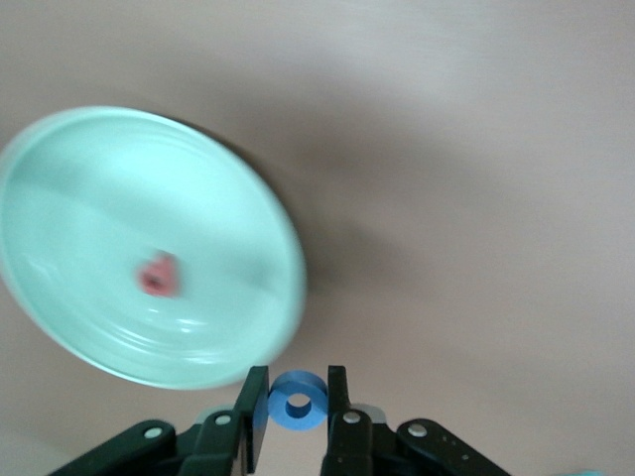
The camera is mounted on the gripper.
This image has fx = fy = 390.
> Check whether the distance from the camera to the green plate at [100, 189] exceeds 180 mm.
yes
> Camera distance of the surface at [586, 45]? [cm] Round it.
20
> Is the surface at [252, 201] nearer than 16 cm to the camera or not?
no
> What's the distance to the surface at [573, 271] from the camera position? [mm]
247
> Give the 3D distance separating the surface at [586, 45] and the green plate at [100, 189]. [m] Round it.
0.29
